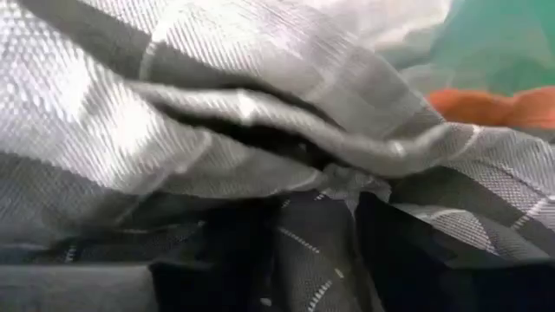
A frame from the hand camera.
What is the distance between the camera and point [468, 190]?

86mm

Does the gap between the lens and point [194, 242] exceed 40mm?

yes

Measure the straight-line distance from point [417, 193] to point [194, 242].

71mm

Distance of point [412, 166] from camera < 43mm?

no

please estimate depth for point [198, 253]

61mm

How long would a straight line from point [413, 152] to point [468, 190] be?

22mm

